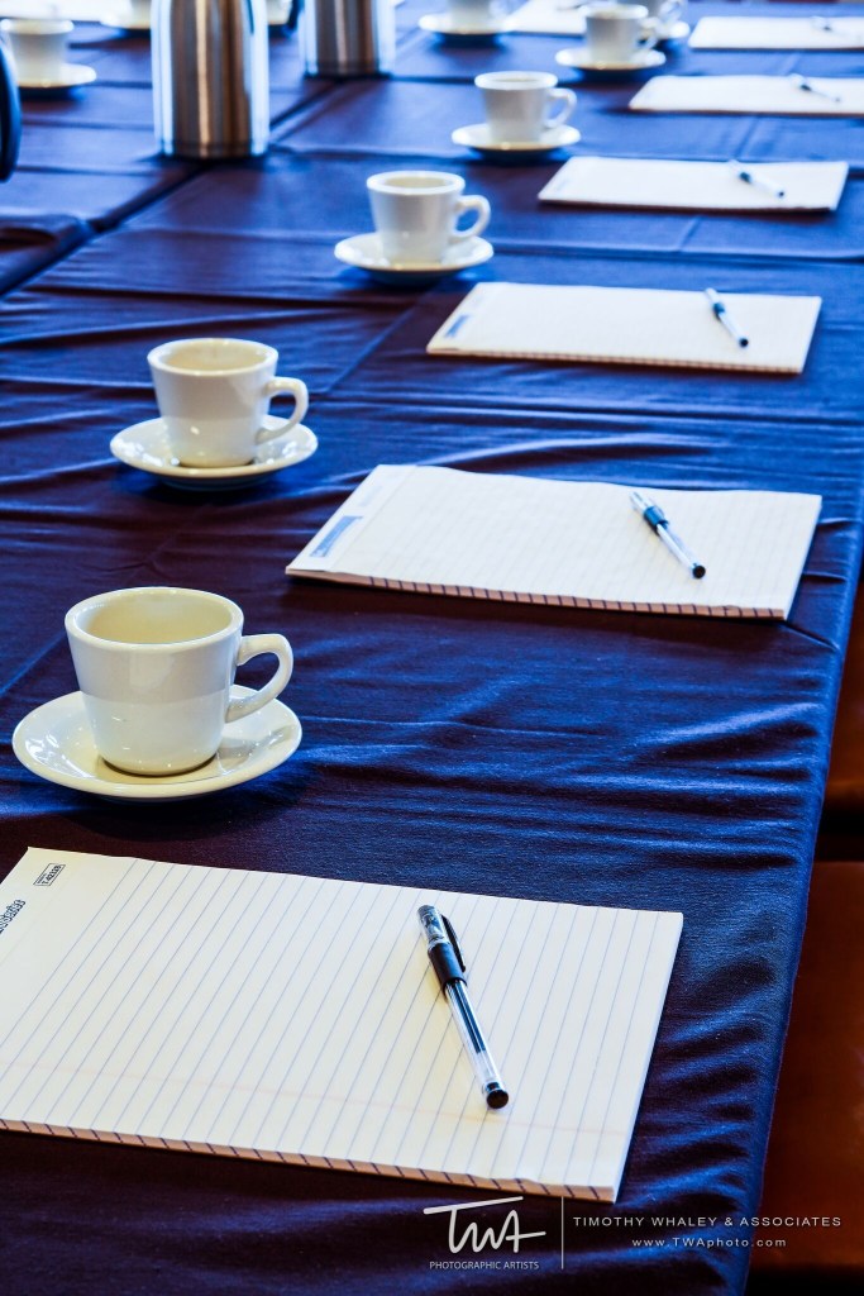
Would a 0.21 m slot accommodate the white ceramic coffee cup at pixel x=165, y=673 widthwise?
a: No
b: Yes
b
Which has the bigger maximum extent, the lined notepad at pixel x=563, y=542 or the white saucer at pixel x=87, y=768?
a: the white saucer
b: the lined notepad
b
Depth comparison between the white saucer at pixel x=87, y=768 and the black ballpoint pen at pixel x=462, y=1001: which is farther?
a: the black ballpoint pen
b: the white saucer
b
